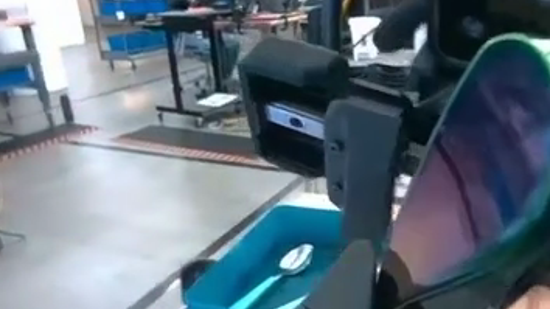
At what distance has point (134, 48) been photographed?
5.831 m

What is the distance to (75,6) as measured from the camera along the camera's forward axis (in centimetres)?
586.4

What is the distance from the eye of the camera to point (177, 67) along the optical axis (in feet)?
16.171

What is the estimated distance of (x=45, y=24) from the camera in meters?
5.423

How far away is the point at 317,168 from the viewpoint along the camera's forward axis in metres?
0.216

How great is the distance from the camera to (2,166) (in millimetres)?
4110

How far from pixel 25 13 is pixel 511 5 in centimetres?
540.3

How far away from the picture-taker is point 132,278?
2.413 metres

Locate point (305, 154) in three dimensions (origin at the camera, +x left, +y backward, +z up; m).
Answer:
(-0.014, -0.215, 0.000)

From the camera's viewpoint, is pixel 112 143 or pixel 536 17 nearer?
pixel 536 17

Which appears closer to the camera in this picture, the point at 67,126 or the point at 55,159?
the point at 55,159

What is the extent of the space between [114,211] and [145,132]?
1.716 metres

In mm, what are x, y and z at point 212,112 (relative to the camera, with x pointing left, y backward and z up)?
(567, -4822, 387)

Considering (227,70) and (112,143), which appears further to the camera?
(227,70)

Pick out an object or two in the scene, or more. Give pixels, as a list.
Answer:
- iridescent purple spoon (493, 171)

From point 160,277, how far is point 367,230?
236.7cm

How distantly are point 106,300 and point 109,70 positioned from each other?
4338 mm

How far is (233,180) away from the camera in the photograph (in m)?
3.514
